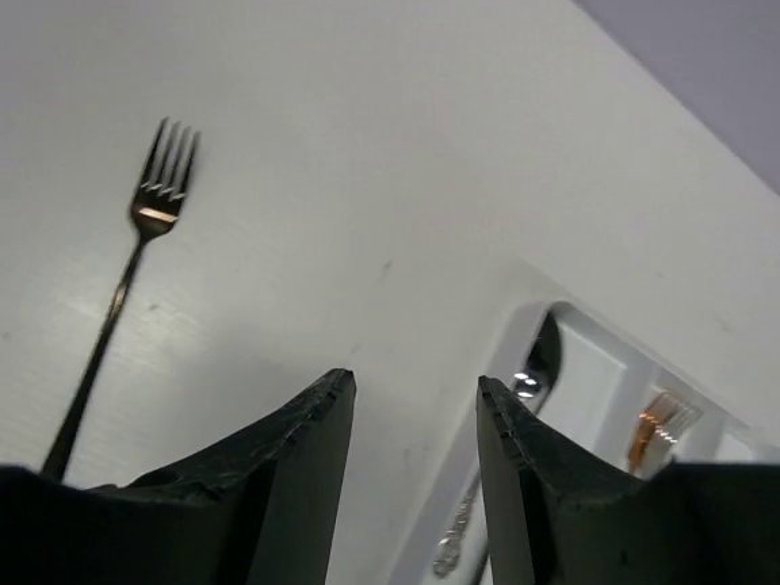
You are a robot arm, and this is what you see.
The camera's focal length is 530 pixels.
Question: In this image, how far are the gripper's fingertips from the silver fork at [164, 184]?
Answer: roughly 22 centimeters

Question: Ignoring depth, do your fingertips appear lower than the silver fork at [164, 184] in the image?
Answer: yes

